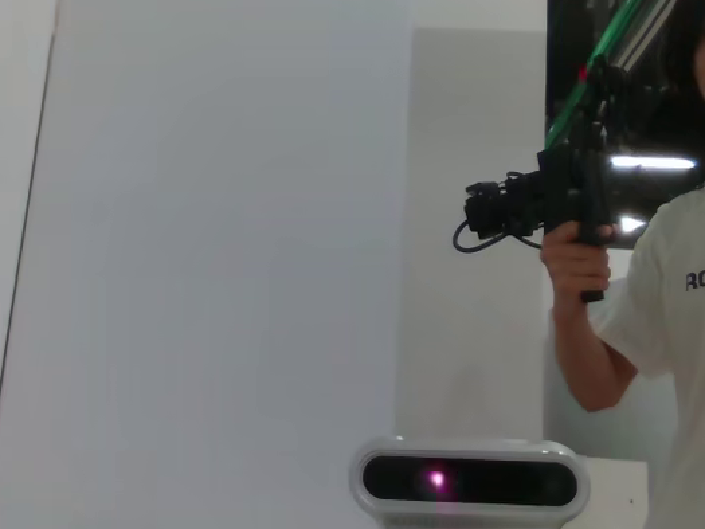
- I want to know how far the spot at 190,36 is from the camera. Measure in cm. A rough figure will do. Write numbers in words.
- Eighty-six centimetres.
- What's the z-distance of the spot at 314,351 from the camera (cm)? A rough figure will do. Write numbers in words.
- Eighty centimetres.
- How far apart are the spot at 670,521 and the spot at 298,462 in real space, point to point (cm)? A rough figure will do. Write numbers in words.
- Fifty-six centimetres.
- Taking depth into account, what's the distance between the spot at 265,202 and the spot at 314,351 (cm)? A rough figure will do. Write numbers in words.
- Sixteen centimetres.
